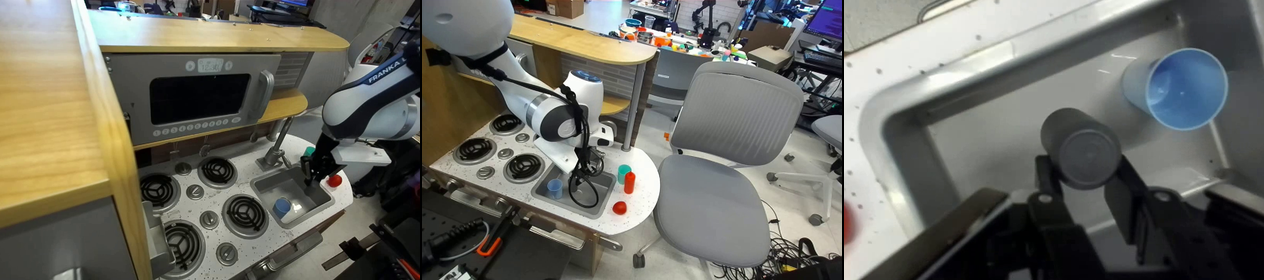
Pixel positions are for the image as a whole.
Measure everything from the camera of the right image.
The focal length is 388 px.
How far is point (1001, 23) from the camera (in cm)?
21.9
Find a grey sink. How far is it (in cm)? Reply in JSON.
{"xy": [994, 133], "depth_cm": 29.5}
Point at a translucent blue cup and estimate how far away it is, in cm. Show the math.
Location: (1182, 88)
Edges: (1168, 54), (1185, 130)
Size in the image = √((1185 - 1168)² + (130 - 54)²) = 78 px
Real size ≈ 4.8 cm
Depth = focal length × real size / size in the image = 388 × 4.8 / 78 = 23.9 cm
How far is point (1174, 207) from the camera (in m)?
0.123
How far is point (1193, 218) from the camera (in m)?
0.117
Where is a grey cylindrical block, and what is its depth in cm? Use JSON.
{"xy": [1083, 151], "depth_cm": 14.9}
